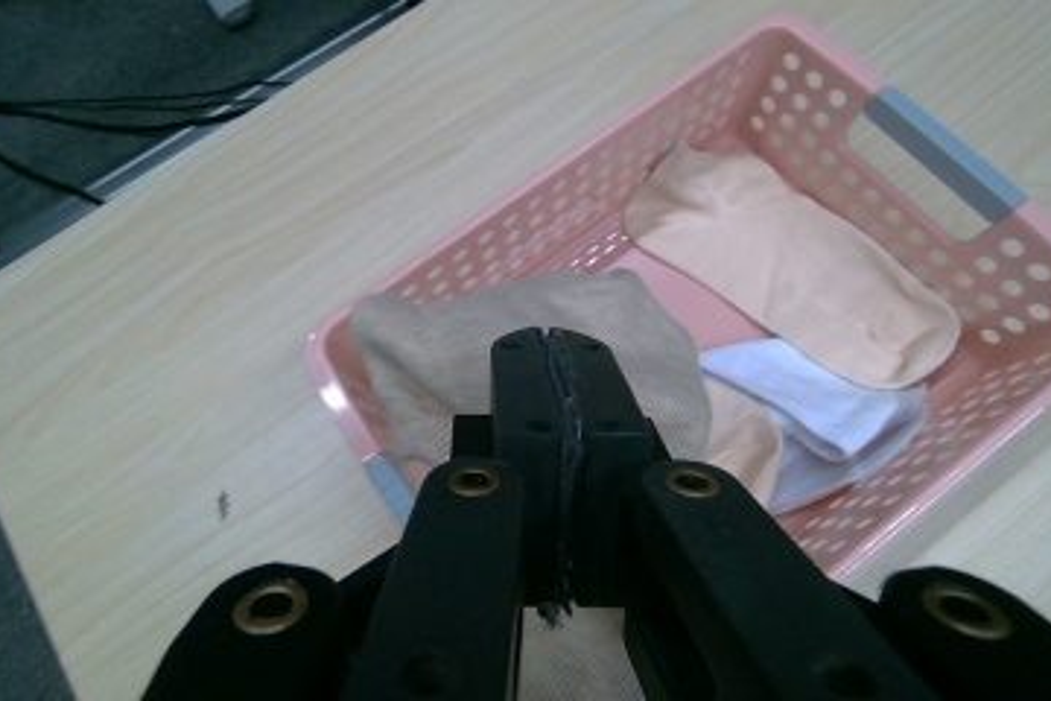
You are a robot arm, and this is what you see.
If the camera pans left, will the basket at (780, 94) drift toward the middle of the frame?

no

If the photo were flipped vertically, which side would the tan sock at (716, 214) be on, right or left?

right

Suppose a fan blew on the basket at (780, 94) from the side that faces away from the centre of the picture. Which way would it get pushed, right or left?

left

